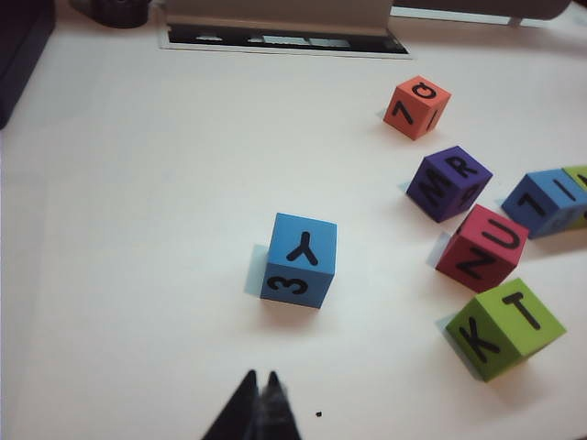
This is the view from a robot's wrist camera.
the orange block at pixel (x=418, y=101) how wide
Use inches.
Approximately 2.7in

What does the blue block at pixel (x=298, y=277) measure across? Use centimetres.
Approximately 4.9cm

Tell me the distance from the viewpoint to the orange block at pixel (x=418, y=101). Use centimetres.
Approximately 49.1cm

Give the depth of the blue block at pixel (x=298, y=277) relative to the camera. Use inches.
Approximately 12.1in

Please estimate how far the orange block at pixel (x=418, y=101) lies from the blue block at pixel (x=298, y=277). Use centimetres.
Approximately 29.5cm

